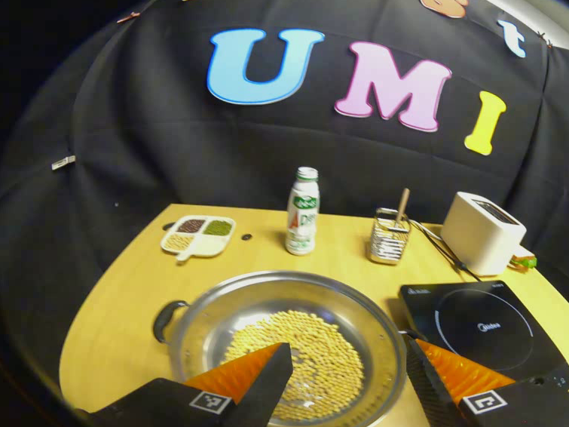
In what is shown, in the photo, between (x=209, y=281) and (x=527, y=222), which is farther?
(x=527, y=222)

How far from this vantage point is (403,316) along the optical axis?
1.126 ft

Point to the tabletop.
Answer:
[120, 292]

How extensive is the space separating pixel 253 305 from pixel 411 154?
70.8cm

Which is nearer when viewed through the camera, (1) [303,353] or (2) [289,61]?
(1) [303,353]

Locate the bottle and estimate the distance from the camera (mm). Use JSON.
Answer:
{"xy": [303, 213], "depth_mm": 477}

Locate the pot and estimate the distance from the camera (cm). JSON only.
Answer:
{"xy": [322, 363], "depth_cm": 26.3}

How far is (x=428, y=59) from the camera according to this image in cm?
52.6

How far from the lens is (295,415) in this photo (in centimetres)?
18.8

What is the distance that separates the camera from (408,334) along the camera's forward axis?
28.0 centimetres

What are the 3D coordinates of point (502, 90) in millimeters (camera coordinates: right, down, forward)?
(757, -581, 515)

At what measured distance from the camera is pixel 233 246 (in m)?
0.545

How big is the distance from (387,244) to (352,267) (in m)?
0.096

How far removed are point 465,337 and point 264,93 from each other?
78.3cm

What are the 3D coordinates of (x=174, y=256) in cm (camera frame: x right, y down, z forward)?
(-25.0, 9.9, 49.1)

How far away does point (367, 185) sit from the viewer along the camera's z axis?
29.72 inches

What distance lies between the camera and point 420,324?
10.63 inches

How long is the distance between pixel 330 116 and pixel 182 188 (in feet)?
1.686

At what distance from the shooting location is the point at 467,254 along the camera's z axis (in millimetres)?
455

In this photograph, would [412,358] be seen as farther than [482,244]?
No
